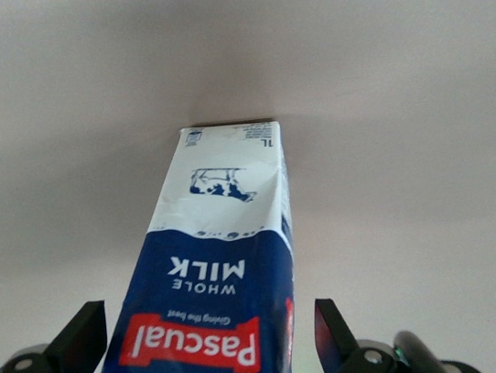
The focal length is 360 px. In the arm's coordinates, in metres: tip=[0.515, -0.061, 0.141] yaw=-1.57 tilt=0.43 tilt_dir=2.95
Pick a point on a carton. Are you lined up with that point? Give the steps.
Carton: pixel (213, 258)
Going straight down, the gripper lands at: (234, 157)
Offset right in the picture: about 0.001 m
Offset up in the picture: about 0.019 m (as if seen from straight overhead; perspective puts the point's pixel below the landing spot)
Picture right, in the arm's axes = (cos(yaw), sin(yaw)) = (cos(-1.57), sin(-1.57)) = (0.001, -1.000)
Picture up, in the arm's axes = (-sin(yaw), cos(yaw)) = (1.000, 0.001)
Move = offset right * picture right + offset up * picture up = 0.001 * (0.001, -1.000) + 0.019 * (1.000, 0.001) = (0.019, -0.001) m
Goal = tip + move = (0.515, -0.061) + (0.019, -0.001) = (0.534, -0.062) m
Length of the move = sqrt(0.019^2 + (-0.001)^2) = 0.019 m
Lined up (within 0.02 m)? 0.019 < 0.02, so yes
